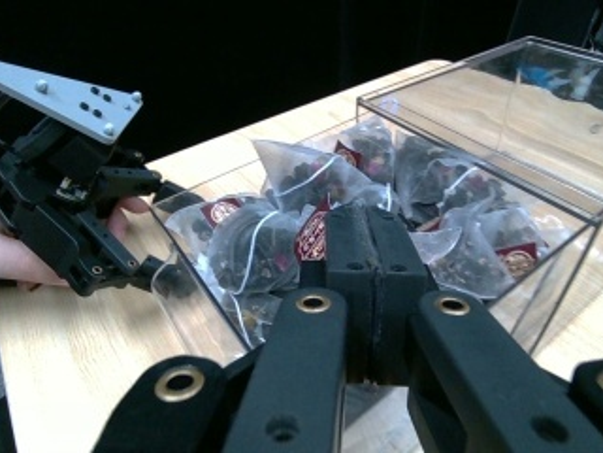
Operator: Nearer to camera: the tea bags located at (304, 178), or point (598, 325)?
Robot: The tea bags located at (304, 178).
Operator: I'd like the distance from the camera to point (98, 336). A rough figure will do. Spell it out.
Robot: Twenty-seven centimetres.
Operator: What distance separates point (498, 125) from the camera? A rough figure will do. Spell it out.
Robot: Thirty-eight centimetres.
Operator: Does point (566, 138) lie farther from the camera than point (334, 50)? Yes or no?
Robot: No.
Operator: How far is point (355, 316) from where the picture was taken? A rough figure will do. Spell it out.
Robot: Eight centimetres.
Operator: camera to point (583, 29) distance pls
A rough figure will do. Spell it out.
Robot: One hundred twenty-one centimetres.
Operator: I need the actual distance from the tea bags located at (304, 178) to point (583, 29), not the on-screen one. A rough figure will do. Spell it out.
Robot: One hundred forty-five centimetres.
